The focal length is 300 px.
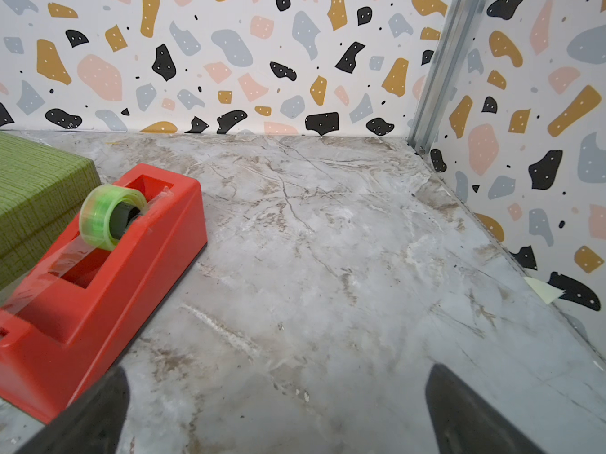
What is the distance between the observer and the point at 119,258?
0.171 m

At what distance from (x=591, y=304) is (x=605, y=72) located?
0.661 feet

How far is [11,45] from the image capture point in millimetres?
358

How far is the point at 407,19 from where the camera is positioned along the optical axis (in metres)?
0.430

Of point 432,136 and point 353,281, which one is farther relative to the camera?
point 432,136

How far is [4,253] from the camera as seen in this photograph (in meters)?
0.174

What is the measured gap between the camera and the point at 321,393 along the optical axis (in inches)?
7.69

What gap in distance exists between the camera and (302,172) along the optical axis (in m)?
0.382

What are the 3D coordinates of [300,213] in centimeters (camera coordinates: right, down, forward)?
(-0.4, -1.4, 32.0)

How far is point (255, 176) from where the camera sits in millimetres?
362

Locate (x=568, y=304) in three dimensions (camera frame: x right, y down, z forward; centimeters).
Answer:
(26.3, 7.1, 32.9)

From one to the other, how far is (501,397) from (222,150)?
1.191 ft

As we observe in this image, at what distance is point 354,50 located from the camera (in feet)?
1.450

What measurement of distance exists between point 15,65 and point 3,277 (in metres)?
0.368

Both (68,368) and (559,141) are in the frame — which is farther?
(559,141)

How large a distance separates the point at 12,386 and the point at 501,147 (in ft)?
1.637

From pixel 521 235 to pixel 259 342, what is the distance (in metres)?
0.335

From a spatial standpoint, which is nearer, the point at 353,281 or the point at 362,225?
the point at 353,281

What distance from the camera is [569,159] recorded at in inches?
12.77

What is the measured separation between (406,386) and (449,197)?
0.242 meters

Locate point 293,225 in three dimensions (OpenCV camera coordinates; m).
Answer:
(-0.011, -0.002, 0.306)

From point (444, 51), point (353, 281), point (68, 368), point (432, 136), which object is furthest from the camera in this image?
point (432, 136)

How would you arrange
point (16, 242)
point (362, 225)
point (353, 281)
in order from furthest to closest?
point (362, 225) → point (353, 281) → point (16, 242)
